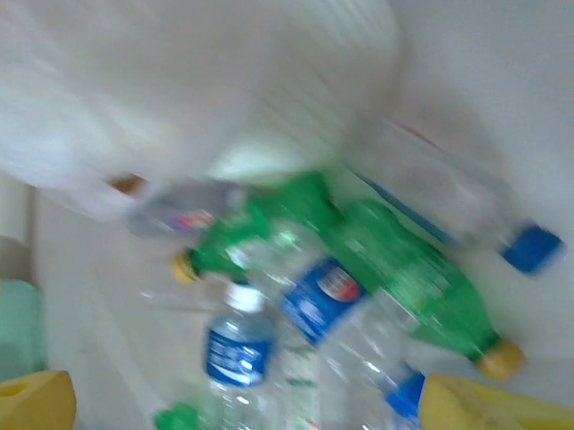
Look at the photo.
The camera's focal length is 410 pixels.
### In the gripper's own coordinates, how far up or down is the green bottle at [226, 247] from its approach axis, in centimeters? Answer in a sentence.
Move the gripper 8.6 cm down.

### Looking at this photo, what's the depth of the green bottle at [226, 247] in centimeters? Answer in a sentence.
It's roughly 35.1 cm from the lens.

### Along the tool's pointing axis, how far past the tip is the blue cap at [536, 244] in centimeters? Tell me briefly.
Roughly 15.9 cm.

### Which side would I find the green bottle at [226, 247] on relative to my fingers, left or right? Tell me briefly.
Left, that's it.

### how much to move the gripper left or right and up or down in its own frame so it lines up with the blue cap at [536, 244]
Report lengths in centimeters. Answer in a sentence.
Move 18.2 cm right and 3.9 cm down.

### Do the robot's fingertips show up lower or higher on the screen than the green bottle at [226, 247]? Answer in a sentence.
In the picture, the robot's fingertips appear lower than the green bottle at [226, 247].

